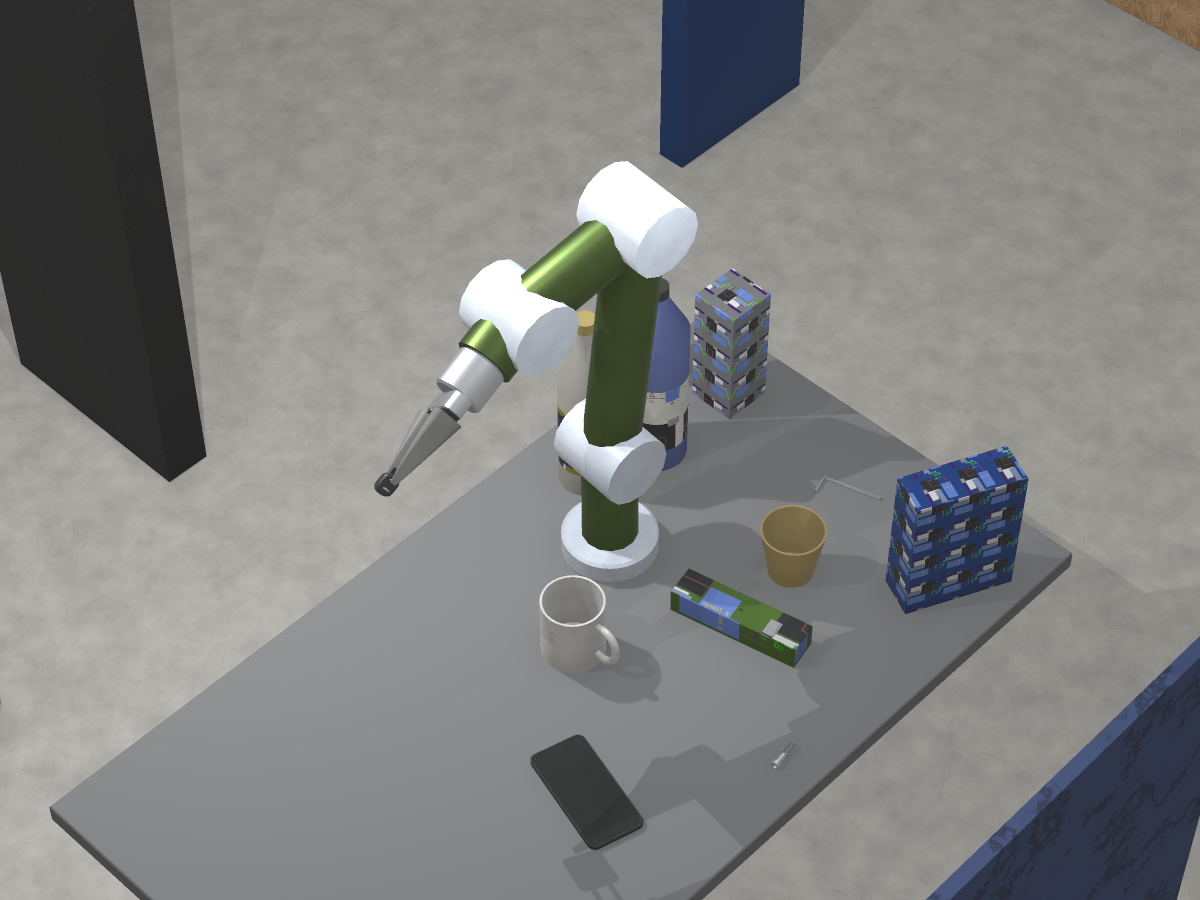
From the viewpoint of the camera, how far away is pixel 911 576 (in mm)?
3534

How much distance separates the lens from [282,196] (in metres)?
5.13

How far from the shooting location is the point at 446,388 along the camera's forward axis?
10.695 ft

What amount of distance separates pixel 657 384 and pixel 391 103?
183.9 cm

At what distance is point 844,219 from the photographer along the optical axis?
16.689 feet

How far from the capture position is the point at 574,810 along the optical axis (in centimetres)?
337.2

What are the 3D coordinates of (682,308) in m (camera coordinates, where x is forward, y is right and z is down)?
(4.930, 0.148, -0.253)

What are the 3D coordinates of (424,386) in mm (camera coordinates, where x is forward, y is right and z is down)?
(4801, -306, -111)

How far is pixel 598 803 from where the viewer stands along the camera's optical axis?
3.38 m

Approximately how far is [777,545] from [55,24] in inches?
51.84

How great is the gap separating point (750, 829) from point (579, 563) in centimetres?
45.6

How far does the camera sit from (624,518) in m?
3.58

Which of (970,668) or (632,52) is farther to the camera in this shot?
(632,52)

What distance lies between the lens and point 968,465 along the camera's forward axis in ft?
11.45

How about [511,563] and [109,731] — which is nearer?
[511,563]

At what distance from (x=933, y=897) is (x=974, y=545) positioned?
1.813ft

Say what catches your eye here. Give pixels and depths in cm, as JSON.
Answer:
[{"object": "box", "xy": [741, 617], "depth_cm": 353.8}]
